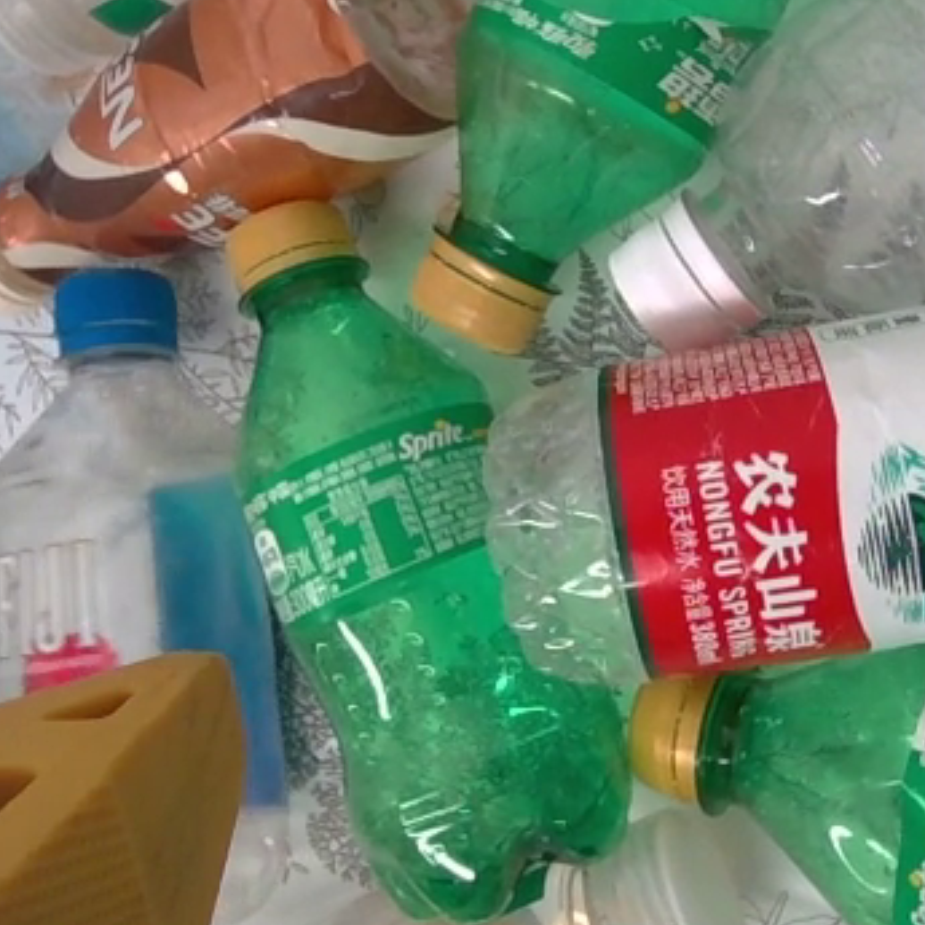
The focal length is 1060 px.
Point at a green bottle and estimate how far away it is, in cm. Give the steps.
Pixel: (486, 762)
Edges: (282, 207), (532, 893)
Apparent size = √((532 − 282)² + (893 − 207)²) = 730 px
True size ≈ 15.9 cm
Depth = focal length × true size / apparent size = 1060 × 15.9 / 730 = 23.1 cm
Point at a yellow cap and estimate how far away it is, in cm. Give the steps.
Pixel: (290, 234)
Edges: (230, 259), (344, 220)
Apparent size = √((344 − 230)² + (259 − 220)²) = 120 px
True size ≈ 2.8 cm
Depth = focal length × true size / apparent size = 1060 × 2.8 / 120 = 24.7 cm
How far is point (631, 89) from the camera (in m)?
0.21
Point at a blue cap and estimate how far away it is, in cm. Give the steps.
Pixel: (105, 306)
Edges: (54, 314), (174, 307)
Apparent size = √((174 − 54)² + (314 − 307)²) = 120 px
True size ≈ 3.0 cm
Depth = focal length × true size / apparent size = 1060 × 3.0 / 120 = 26.5 cm
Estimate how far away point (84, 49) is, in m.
0.29
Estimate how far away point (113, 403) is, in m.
0.26
